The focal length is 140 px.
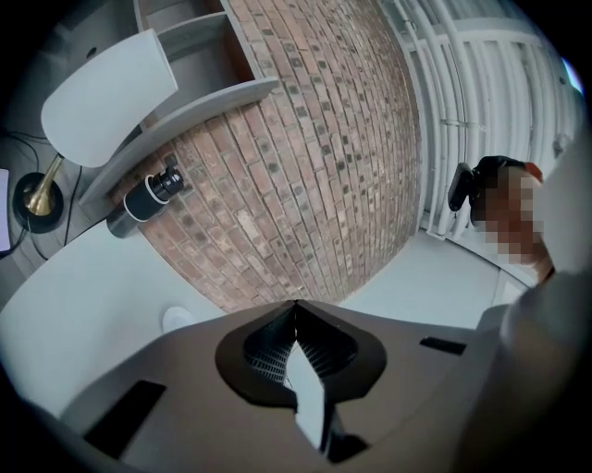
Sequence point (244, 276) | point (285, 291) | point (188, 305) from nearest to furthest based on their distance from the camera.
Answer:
1. point (188, 305)
2. point (244, 276)
3. point (285, 291)

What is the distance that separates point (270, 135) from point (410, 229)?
1516mm

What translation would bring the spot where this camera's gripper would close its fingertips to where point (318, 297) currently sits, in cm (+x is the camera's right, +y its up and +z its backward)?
(15.6, -37.7, -79.2)

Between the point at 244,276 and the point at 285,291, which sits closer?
the point at 244,276

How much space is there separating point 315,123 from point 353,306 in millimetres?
1276

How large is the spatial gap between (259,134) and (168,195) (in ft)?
1.07

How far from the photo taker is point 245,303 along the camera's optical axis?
0.65 metres

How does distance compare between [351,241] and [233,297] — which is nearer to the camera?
[233,297]

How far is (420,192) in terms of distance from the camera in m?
1.04

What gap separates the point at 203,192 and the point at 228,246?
0.21m

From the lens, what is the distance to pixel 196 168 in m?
0.35

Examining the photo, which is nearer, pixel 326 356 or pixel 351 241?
pixel 326 356

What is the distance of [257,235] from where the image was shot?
53.5 centimetres

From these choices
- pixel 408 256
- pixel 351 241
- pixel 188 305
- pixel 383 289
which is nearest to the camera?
pixel 188 305

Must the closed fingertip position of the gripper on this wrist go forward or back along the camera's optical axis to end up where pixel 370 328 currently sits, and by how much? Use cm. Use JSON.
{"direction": "back", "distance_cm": 5.1}

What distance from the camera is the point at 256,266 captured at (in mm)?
592

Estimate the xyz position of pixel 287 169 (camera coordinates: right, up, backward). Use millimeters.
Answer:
(-27, 235, -479)

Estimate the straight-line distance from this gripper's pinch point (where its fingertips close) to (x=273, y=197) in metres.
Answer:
0.44

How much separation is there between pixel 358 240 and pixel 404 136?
789 mm

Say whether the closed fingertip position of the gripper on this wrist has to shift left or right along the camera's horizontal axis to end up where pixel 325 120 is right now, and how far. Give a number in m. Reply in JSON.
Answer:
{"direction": "right", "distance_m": 0.112}

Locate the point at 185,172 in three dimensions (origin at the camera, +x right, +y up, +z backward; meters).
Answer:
(-0.335, 0.191, -0.344)

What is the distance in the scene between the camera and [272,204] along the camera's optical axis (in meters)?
0.51

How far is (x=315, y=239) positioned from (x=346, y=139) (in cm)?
48.2

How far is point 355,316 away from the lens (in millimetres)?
73

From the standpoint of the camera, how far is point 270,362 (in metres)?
0.07

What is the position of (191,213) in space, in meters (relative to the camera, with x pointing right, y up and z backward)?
(-0.343, 0.068, -0.400)

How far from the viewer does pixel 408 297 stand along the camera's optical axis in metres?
0.95
